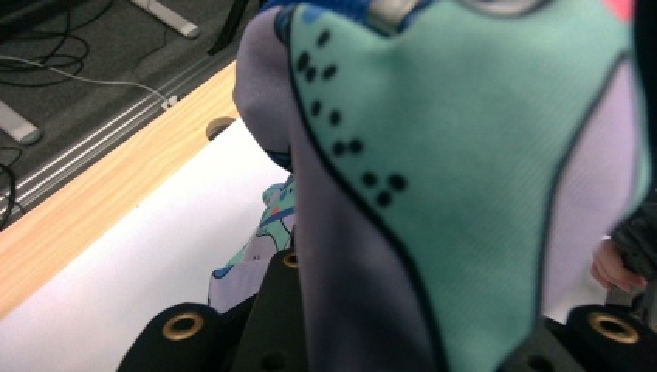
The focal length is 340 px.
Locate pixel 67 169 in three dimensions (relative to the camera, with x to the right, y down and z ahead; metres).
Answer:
(-0.861, -0.055, 1.099)

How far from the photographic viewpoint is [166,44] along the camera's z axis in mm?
1421

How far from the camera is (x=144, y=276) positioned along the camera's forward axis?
0.357 meters

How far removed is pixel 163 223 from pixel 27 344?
0.521 feet

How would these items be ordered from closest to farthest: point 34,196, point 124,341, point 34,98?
point 124,341 < point 34,196 < point 34,98

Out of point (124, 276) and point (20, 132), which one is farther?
point (20, 132)

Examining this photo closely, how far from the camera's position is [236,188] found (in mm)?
420

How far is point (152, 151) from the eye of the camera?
1.458 ft

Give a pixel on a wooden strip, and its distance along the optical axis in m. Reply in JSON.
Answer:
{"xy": [116, 186], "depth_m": 0.414}

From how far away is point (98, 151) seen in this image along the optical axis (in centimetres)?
114.3

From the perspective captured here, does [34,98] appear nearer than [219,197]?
No

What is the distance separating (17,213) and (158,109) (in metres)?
0.536

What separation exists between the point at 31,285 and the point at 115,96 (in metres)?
1.131

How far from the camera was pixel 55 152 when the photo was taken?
112.4cm

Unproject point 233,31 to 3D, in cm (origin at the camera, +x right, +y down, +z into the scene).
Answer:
(-39.5, -64.0, 138.7)

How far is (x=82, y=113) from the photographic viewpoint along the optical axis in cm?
121.2

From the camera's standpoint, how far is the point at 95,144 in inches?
45.41

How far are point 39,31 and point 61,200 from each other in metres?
1.480

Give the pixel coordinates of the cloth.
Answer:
(467, 172)
